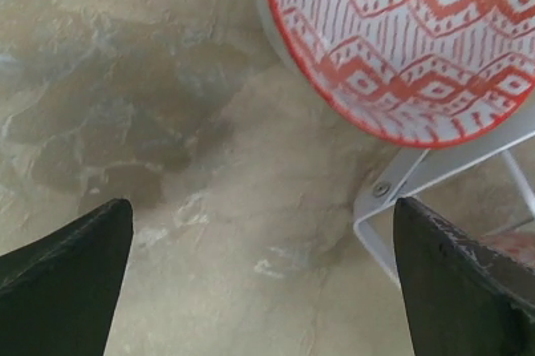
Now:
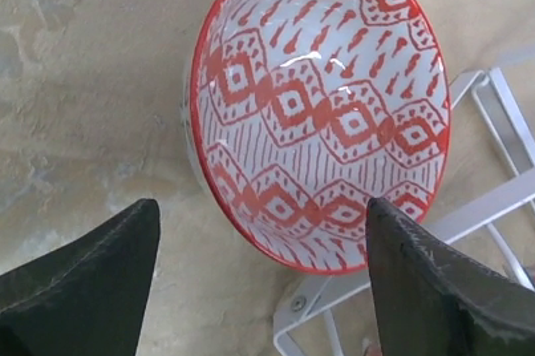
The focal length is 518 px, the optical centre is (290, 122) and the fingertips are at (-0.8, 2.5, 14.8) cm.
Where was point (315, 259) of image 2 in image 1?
[403, 130]
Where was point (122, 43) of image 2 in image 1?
out of view
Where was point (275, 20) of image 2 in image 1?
out of view
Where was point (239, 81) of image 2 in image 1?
out of view
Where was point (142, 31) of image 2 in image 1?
out of view
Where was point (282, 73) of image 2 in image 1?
out of view
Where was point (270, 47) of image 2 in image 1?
out of view
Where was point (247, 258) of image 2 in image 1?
[326, 140]
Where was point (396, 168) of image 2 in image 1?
[498, 39]
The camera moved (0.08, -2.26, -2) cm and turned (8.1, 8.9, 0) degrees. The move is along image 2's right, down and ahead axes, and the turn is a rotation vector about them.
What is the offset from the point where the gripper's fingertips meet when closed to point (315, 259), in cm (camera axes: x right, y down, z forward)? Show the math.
Same point in image 1: (403, 130)
Lens distortion: small
Corrected for the turn = (403, 130) rotated by (-8.1, -8.9, 0) degrees = (322, 203)
Parallax in y = 203 − 259 = -56 px
Pixels from centre = 203 − 122 = 81 px
Depth = (focal length × move down − pixels from centre × move ahead) / parallax = (518 × (-2.26) − 81 × (-2)) / (-56) = (-1170.68 − (-162)) / (-56) = -1008.68 / (-56) = 18.0 cm
Right of the camera = (x − centre x) × depth / focal length = (315 − 290) × 18.0 / 518 = 0.9 cm
Down from the camera = (y − centre y) × depth / focal length = (259 − 122) × 18.0 / 518 = 4.8 cm
Offset = (right, down, depth) − fingertips = (0.9, 4.8, 18.0) − (-0.8, 2.5, 14.8) = (1.7, 2.3, 3.2) cm
Is that point where the fingertips would close? no
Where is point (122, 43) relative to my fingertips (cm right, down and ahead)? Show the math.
Same point in image 1: out of view, so can't triangulate
Depth by eye ≈ 19.7 cm
Right of the camera = (x − centre x) × depth / focal length = (122 − 290) × 19.7 / 518 = -6.4 cm
Down from the camera = (y − centre y) × depth / focal length = (43 − 122) × 19.7 / 518 = -3.0 cm
Offset = (right, down, depth) − fingertips = (-6.4, -3.0, 19.7) − (-0.8, 2.5, 14.8) = (-5.6, -5.5, 4.9) cm
Is that point where the fingertips would close? no
